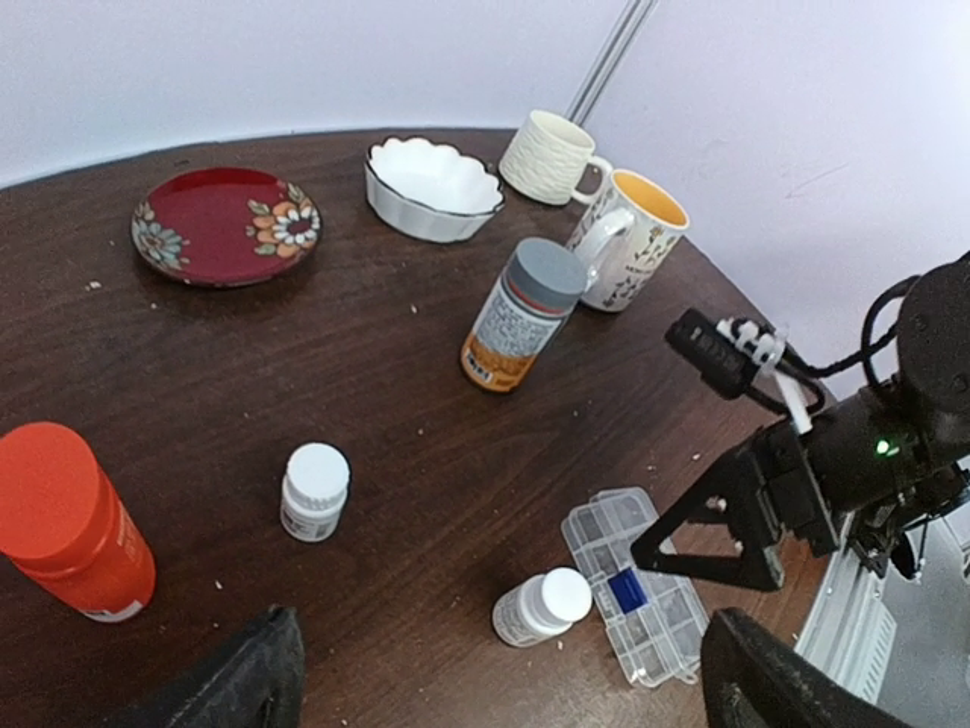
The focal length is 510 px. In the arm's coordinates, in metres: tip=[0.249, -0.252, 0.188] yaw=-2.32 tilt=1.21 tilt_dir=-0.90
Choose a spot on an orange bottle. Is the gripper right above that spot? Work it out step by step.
Orange bottle: at (68, 534)
Spot straight below the gripper: (370, 709)
Offset right in the image ~ -0.124 m
Offset up in the image ~ 0.019 m
Image right, in the arm's axes = (cos(yaw), sin(yaw)) = (cos(-2.32), sin(-2.32)) = (-0.681, -0.732)
Image up, in the arm's axes = (-sin(yaw), cos(yaw)) = (0.732, -0.681)
Move = offset right * image right + offset up * image up = -0.124 * (-0.681, -0.732) + 0.019 * (0.732, -0.681) = (0.098, 0.078) m
Goal = tip + move = (0.249, -0.252) + (0.098, 0.078) = (0.347, -0.174) m
Distance to move = sqrt(0.098**2 + 0.078**2) = 0.125 m
Lined up (within 0.02 m)? 0.125 >= 0.02, so no
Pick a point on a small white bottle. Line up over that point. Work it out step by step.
Small white bottle: at (553, 599)
Spot straight below the gripper: (370, 709)
Offset right in the image ~ 0.073 m
Offset up in the image ~ 0.054 m
Image right, in the arm's axes = (cos(yaw), sin(yaw)) = (cos(-2.32), sin(-2.32)) = (-0.681, -0.732)
Image up, in the arm's axes = (-sin(yaw), cos(yaw)) = (0.732, -0.681)
Move = offset right * image right + offset up * image up = 0.073 * (-0.681, -0.732) + 0.054 * (0.732, -0.681) = (-0.010, -0.090) m
Goal = tip + move = (0.249, -0.252) + (-0.010, -0.090) = (0.239, -0.342) m
Distance to move = sqrt((-0.010)**2 + (-0.090)**2) = 0.091 m
Lined up before moving (within 0.02 m)? 0.091 >= 0.02, so no
